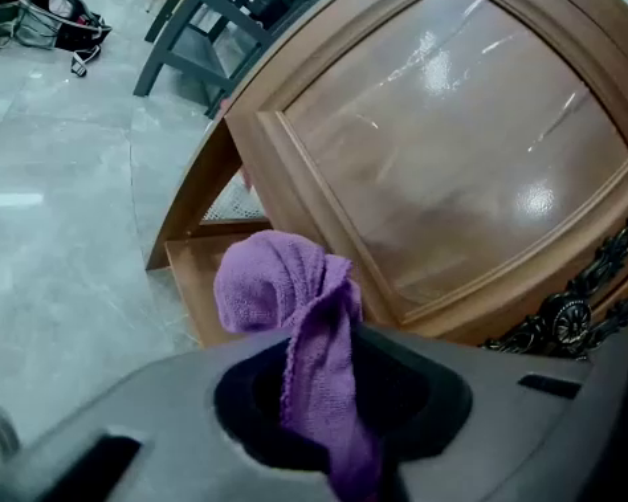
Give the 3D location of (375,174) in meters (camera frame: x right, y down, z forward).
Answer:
(0.037, -0.047, 0.112)

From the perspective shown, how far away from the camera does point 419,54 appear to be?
0.253 feet

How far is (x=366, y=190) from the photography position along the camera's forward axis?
117mm

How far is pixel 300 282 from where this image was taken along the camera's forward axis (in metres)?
0.103

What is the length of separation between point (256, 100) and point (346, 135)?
3.53 inches

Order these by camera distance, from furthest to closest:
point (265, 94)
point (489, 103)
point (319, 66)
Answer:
point (265, 94)
point (319, 66)
point (489, 103)

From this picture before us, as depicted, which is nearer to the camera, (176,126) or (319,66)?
(319,66)

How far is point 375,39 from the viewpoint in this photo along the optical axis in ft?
0.282

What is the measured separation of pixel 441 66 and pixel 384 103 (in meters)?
0.044

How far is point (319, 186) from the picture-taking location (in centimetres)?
12.8

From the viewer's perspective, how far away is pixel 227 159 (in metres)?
0.219

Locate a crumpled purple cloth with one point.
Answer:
(294,309)

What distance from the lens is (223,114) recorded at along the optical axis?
16.0cm

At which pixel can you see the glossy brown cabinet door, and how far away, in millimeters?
(468,141), 80 millimeters

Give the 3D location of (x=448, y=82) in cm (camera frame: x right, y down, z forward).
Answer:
(7.7, -9.6, 7.5)

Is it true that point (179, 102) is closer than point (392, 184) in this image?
No

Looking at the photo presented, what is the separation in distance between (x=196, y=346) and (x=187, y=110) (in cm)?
87.3

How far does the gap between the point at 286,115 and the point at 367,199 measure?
0.092 metres

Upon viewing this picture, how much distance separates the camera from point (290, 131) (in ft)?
0.431
